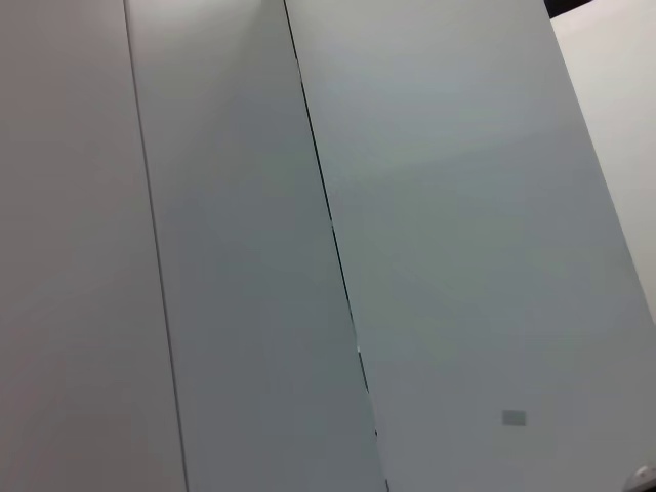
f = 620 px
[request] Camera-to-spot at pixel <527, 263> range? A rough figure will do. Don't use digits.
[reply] Eight hundred eighty-nine millimetres
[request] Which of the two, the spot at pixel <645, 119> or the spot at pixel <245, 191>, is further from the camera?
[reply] The spot at pixel <645, 119>
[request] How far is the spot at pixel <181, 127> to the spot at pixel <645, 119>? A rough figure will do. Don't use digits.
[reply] One thousand four hundred eighty-four millimetres
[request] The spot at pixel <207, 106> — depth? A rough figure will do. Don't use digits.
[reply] Eight hundred eleven millimetres
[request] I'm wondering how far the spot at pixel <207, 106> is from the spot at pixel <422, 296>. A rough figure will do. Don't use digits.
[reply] Four hundred seventeen millimetres
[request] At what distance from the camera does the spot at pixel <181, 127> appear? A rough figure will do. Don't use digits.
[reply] Seven hundred fifty-one millimetres
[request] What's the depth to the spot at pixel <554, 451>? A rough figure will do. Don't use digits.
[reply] Eight hundred thirty-six millimetres
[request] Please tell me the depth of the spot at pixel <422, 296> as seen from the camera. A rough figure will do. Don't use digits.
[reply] Nine hundred forty-three millimetres
